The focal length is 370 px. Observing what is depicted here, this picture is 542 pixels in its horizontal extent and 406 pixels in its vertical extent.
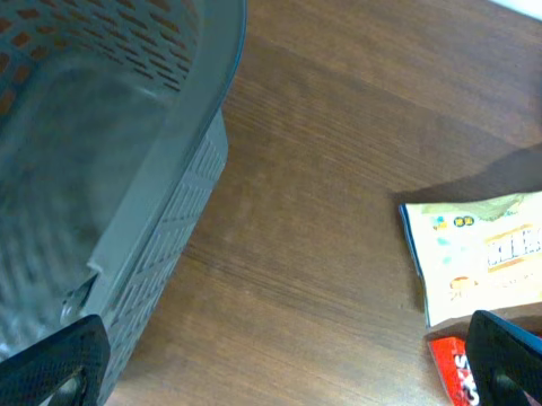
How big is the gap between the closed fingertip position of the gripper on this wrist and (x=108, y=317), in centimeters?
9.2

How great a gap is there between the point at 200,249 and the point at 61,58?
0.853ft

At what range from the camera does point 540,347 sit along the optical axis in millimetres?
69

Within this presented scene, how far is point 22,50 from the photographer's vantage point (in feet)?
1.248

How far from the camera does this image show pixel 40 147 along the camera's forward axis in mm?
414

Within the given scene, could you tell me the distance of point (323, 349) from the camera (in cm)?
41.3

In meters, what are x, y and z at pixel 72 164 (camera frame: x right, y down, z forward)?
(-0.217, -0.043, 0.413)

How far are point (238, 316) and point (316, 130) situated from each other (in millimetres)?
232

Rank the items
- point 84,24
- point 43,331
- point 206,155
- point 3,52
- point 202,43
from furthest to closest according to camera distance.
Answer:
point 43,331 → point 3,52 → point 84,24 → point 206,155 → point 202,43

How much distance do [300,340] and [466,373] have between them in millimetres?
186

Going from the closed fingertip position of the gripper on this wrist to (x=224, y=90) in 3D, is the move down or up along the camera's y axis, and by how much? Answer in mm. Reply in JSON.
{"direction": "up", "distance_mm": 78}

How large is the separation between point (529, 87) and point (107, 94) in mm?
484

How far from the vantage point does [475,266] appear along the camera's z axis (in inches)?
14.99

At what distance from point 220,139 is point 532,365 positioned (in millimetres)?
292

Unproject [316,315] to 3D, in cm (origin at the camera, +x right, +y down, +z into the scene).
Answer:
(5.3, 12.8, 41.5)

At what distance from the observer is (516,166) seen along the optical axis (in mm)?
409

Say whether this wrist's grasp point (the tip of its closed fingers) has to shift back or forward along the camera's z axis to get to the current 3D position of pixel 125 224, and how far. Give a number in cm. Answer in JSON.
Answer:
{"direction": "forward", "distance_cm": 4.8}

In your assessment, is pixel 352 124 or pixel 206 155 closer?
pixel 206 155

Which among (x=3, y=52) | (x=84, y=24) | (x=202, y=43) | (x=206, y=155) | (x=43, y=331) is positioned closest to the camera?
(x=202, y=43)

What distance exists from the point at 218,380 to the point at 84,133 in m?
0.314

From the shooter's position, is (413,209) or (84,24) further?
(413,209)

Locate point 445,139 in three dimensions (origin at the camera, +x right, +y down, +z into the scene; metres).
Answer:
(0.203, -0.074, 0.415)

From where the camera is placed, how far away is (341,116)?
1.390 ft

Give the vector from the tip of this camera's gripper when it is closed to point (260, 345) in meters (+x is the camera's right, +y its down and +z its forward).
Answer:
(-0.016, 0.128, 0.322)

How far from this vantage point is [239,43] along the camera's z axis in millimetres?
146

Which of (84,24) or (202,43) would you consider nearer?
(202,43)

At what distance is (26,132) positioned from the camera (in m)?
0.414
